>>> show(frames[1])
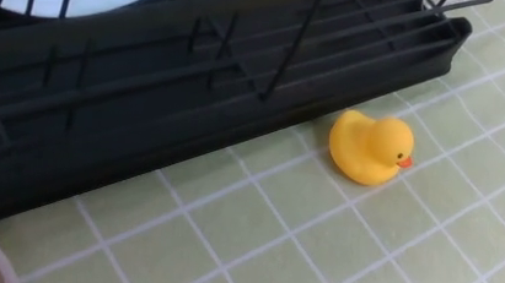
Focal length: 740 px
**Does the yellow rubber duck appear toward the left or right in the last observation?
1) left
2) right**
2)

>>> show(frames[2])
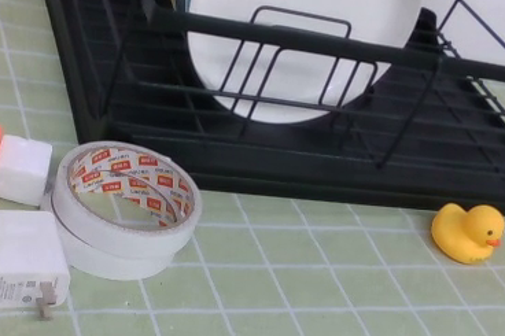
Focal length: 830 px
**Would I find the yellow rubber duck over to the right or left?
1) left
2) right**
2)

